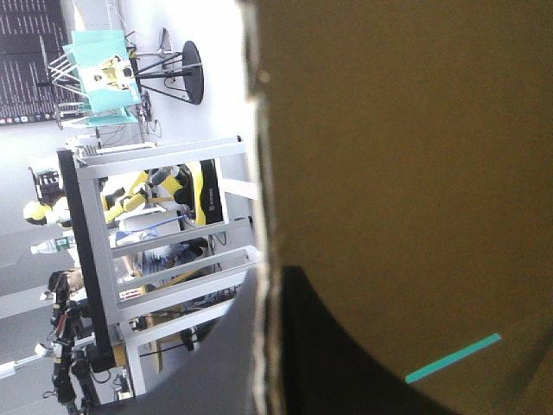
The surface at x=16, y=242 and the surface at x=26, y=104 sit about 1.31 m from each other.
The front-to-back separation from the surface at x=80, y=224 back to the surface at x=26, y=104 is 2.63 m.
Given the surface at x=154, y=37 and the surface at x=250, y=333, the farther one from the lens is the surface at x=154, y=37.
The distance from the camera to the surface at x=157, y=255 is 3.41 m.
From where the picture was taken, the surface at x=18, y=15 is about 4.06 m away.
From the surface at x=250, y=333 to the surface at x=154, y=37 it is 4.06 m.
